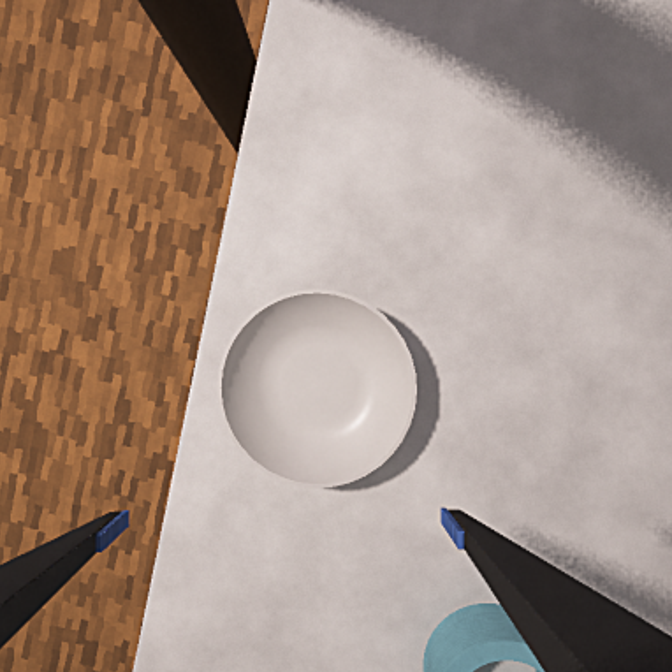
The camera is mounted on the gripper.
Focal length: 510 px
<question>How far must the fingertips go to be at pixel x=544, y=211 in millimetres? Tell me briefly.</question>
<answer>Straight-line range from the fingertips to pixel x=544, y=211: 345 mm.</answer>
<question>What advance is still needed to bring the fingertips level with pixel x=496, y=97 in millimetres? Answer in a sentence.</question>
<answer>Ignoring sideways offset, pixel x=496, y=97 is ahead of the fingertips along the gripper's axis by 247 mm.</answer>
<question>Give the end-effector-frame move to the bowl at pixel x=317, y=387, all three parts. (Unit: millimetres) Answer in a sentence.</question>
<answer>To touch the bowl, the robot must shift its gripper 8 mm right, 13 mm up and 261 mm forward.</answer>
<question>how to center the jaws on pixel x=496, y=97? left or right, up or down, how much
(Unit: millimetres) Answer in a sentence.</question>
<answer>The gripper is lined up with pixel x=496, y=97 once it moves 147 mm right and 238 mm up.</answer>
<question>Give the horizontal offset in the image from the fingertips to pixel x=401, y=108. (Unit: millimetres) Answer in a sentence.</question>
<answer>The side-to-side move that centers the gripper on pixel x=401, y=108 is 74 mm right.</answer>
